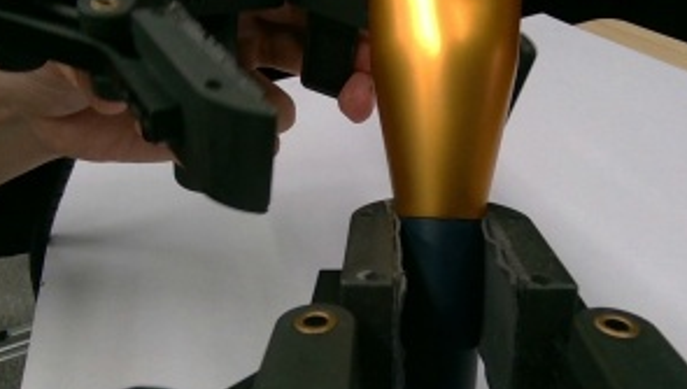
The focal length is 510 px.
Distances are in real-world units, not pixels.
Between pixel (506,140) and pixel (508,15), the distance is 29 centimeters.
The estimated depth of pixel (578,194) from the camera is 30 centimeters.
In the real scene, pixel (213,371) and pixel (452,178) are separated by 20 centimeters, point to point.
